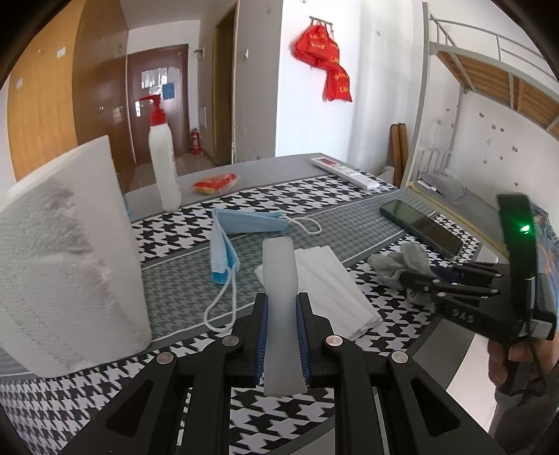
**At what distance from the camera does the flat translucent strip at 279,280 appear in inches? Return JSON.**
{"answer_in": 5.3}

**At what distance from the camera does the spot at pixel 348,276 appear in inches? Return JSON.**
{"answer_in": 8.8}

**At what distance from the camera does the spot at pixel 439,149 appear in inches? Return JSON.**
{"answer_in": 53.8}

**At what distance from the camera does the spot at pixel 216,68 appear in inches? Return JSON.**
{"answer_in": 72.4}

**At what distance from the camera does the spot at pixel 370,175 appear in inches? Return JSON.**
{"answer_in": 19.9}

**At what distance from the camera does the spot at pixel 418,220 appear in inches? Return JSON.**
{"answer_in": 12.6}

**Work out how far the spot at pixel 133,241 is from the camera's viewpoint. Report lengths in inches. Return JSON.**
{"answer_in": 8.8}

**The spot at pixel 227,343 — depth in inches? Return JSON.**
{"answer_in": 2.9}

